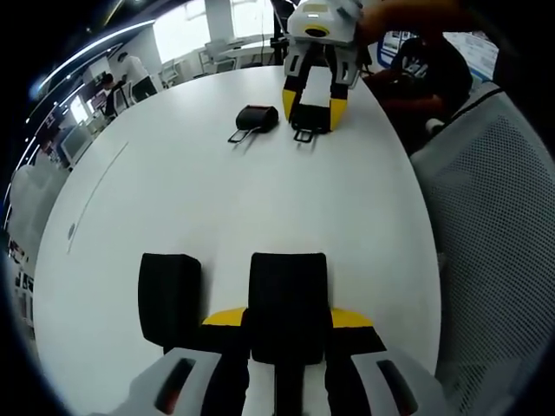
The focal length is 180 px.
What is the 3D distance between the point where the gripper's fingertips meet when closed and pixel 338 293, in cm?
3.8

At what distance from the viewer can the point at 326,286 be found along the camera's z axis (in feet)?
0.341

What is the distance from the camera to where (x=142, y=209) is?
0.559ft

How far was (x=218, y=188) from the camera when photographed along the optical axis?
17.7cm

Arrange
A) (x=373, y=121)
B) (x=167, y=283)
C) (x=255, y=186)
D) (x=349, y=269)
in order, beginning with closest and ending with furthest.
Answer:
(x=167, y=283)
(x=349, y=269)
(x=255, y=186)
(x=373, y=121)

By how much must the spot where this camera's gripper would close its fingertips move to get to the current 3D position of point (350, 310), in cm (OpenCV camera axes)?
(4.5, 0.7, 0.3)

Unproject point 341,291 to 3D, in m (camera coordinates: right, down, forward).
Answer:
(0.042, 0.053, 0.126)

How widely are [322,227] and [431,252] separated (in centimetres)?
11.4

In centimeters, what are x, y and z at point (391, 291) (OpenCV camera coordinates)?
(8.5, 5.6, 12.2)

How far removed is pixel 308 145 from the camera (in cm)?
20.5

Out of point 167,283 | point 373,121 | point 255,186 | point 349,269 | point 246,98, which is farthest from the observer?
point 246,98

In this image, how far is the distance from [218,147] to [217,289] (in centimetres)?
17.1

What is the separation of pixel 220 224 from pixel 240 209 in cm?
2.3

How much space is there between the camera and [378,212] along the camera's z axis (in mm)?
157

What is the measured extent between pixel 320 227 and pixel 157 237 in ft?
0.520

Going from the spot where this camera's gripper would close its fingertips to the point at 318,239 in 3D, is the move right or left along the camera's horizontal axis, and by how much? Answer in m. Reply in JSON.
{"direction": "right", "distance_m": 0.023}

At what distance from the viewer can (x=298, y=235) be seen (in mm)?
150

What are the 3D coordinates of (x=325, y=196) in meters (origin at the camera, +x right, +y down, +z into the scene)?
(0.037, -0.023, 0.168)

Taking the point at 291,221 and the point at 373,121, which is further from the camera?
the point at 373,121

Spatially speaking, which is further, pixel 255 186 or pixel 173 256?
pixel 255 186

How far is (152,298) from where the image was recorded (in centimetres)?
10.0

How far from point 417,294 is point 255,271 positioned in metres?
0.135

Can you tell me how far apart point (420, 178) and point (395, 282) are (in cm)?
15.3

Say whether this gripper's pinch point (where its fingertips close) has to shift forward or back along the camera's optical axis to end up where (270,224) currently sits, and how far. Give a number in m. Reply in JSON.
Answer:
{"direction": "forward", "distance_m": 0.040}

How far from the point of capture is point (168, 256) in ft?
0.380

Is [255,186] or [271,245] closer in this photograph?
[271,245]

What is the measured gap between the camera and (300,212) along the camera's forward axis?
0.160 meters
